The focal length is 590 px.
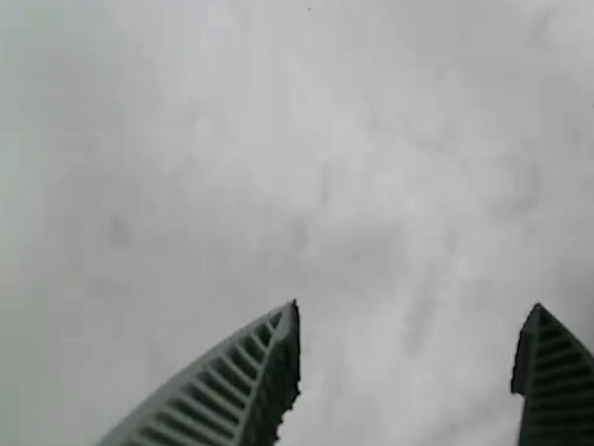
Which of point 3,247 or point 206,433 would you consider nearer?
point 206,433

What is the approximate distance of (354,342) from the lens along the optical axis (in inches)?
6.70

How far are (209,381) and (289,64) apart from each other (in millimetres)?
116

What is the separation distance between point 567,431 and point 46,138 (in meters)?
0.177

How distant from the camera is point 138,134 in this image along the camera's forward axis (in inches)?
7.62

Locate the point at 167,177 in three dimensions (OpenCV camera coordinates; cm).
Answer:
(-4.1, -1.4, 18.9)

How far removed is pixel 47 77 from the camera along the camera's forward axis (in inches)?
7.99

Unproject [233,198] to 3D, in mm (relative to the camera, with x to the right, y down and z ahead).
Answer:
(-20, -8, 184)

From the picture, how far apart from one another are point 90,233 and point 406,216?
0.100m

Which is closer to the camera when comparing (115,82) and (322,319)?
(322,319)

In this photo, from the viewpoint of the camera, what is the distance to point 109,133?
7.70 inches

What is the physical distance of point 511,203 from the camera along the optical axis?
0.167m

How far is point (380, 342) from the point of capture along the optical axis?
169 mm

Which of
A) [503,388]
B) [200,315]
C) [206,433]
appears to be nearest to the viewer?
[206,433]

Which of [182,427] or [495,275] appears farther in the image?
[495,275]

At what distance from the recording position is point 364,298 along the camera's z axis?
0.563 ft

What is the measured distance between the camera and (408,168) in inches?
6.88

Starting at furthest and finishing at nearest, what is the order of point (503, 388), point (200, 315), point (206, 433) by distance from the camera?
point (200, 315) → point (503, 388) → point (206, 433)

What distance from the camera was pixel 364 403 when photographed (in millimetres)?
167

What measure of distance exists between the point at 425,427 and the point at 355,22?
123 mm

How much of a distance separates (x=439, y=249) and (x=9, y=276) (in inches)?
5.36

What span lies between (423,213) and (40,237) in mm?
122

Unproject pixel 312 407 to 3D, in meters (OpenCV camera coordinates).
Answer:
(0.005, 0.053, 0.170)
